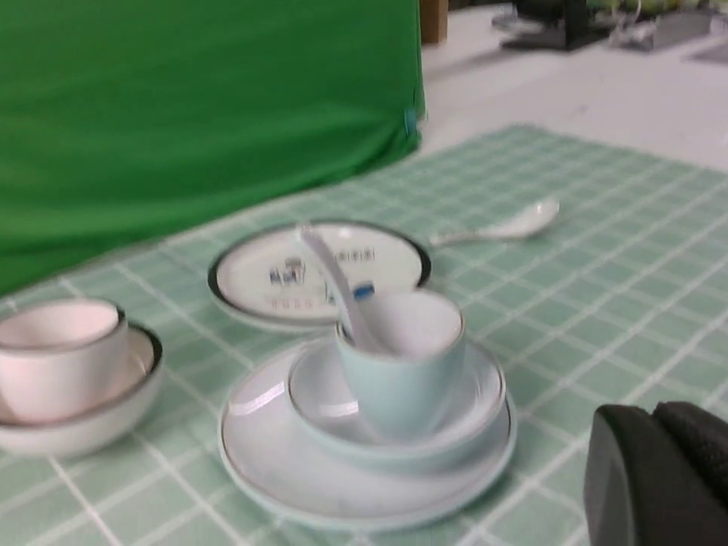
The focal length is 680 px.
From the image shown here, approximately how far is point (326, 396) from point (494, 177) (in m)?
0.488

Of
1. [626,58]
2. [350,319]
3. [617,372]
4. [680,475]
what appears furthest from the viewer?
[626,58]

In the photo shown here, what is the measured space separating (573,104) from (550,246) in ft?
1.694

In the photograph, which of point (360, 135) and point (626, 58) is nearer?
point (360, 135)

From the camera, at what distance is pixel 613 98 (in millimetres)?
1111

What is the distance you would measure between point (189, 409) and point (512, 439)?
0.698ft

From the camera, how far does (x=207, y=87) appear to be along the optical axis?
0.691 m

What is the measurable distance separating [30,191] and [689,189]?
0.682 meters

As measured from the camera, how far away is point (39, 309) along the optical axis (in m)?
0.430

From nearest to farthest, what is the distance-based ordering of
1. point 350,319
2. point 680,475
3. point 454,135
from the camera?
point 680,475 → point 350,319 → point 454,135

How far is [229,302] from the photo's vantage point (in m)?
0.541

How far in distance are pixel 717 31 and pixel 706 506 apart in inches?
68.67

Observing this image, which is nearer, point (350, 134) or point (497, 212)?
point (497, 212)

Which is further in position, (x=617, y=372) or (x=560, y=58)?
(x=560, y=58)

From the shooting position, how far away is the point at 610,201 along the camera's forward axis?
753mm

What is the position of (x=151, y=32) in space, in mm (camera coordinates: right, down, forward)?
(-195, -220, 638)

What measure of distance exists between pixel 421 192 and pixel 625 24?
3.570ft

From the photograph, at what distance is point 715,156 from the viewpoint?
862 millimetres

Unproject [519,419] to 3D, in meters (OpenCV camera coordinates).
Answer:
(0.101, 0.095, 0.442)

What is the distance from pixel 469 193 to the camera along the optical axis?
78.2cm

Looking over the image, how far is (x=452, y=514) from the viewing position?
0.374 m

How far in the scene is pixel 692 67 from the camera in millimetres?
1285

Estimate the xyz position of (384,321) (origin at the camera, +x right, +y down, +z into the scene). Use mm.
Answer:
(12, 29, 409)
